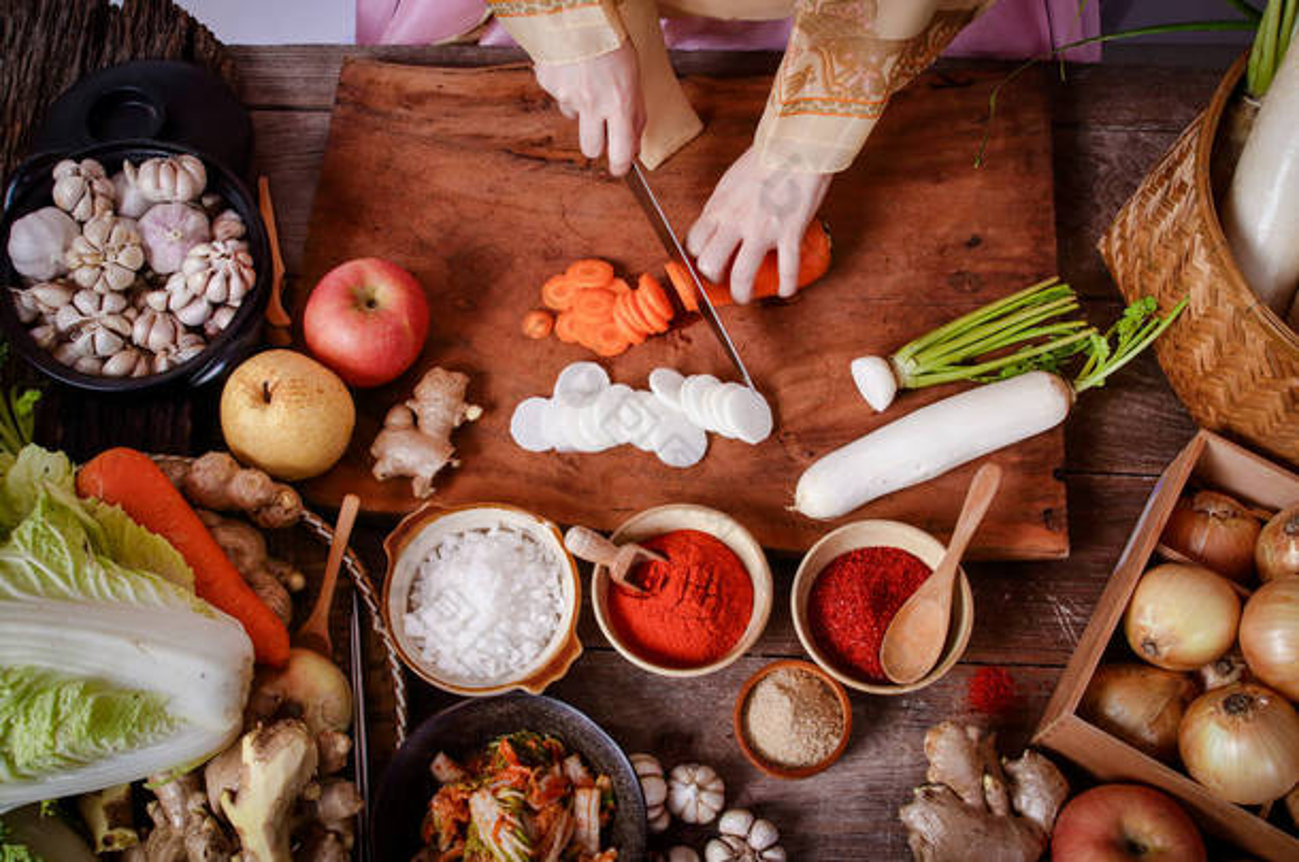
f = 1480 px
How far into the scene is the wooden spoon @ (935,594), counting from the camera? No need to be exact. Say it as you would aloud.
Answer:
Eight hundred sixty-one millimetres.
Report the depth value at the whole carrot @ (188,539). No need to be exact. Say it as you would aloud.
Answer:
Eight hundred fifty-five millimetres.
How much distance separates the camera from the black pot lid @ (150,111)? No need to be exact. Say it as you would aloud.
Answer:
One thousand millimetres.
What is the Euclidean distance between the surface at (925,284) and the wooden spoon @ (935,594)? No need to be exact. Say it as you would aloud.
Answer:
Two hundred thirty millimetres.
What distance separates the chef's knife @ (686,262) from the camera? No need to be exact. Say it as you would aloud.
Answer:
Nine hundred sixty-one millimetres.
